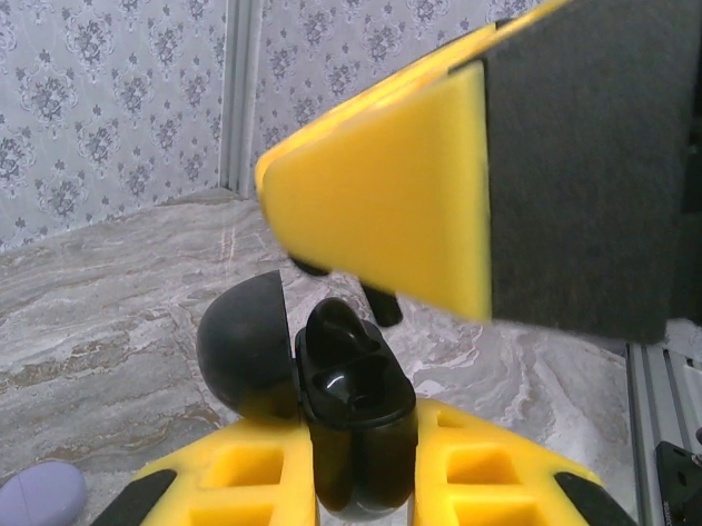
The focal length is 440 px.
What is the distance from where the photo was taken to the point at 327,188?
0.066m

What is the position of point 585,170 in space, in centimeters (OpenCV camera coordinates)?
(3.2, -1.3, 5.9)

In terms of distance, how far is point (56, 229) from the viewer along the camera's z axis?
1.938 feet

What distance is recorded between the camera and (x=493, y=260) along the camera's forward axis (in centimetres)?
6.0

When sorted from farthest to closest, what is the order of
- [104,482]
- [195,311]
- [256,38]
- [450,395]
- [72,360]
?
[256,38]
[195,311]
[450,395]
[72,360]
[104,482]

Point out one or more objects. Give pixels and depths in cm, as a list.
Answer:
- open black charging case (357,423): 6.9 cm
- black earbud (335,330): 8.9 cm

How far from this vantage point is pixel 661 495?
386 mm

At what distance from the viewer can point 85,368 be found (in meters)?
0.391

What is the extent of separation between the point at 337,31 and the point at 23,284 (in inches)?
21.39

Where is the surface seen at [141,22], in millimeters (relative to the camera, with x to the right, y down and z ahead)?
(-284, -326, 590)

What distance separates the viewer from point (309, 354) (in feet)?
0.286

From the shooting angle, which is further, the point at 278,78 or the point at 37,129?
the point at 278,78

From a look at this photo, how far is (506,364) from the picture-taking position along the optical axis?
1.677 feet

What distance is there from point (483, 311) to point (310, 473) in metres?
0.034

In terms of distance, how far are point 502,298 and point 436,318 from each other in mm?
515

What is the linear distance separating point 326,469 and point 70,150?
2.102 feet

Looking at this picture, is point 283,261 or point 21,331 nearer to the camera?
point 21,331

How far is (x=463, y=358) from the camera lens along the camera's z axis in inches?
19.85
